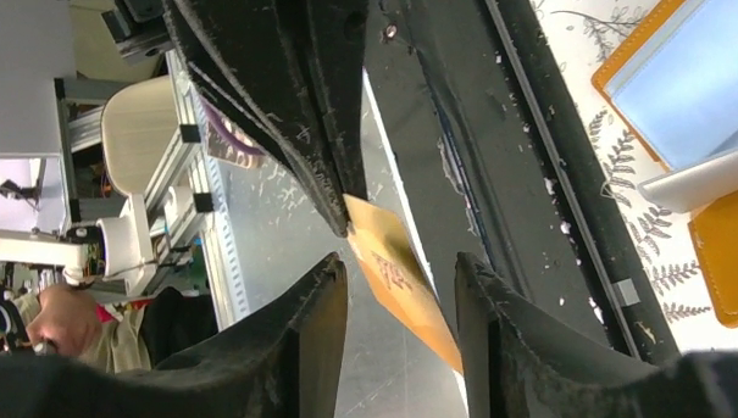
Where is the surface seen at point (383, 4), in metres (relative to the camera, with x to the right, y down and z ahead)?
(0.012, -0.160, 0.407)

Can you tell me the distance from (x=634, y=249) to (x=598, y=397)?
0.830 ft

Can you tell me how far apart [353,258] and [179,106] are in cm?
49.3

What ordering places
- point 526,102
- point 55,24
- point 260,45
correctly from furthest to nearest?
point 55,24, point 526,102, point 260,45

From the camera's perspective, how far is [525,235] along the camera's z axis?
0.32m

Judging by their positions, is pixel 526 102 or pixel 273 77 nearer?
pixel 273 77

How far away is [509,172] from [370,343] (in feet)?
0.69

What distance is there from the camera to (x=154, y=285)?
0.97 m

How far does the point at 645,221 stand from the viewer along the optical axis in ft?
0.85

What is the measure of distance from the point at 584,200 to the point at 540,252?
0.139ft

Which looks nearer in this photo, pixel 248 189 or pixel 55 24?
pixel 248 189

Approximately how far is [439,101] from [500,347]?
1.005 ft

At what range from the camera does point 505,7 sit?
32.1 cm

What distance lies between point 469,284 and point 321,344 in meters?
0.04

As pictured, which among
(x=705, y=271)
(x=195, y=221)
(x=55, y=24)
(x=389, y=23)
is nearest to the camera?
(x=705, y=271)

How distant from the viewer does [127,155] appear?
1.34m

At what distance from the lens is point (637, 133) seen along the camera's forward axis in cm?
24.9

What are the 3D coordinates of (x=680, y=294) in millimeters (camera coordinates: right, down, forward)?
(152, 42, 248)

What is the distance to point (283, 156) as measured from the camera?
0.635 ft

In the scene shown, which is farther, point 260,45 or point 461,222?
point 461,222

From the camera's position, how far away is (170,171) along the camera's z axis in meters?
0.83

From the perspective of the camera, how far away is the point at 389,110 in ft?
1.35

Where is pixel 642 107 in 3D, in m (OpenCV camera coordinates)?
(0.132, -0.049, 0.244)
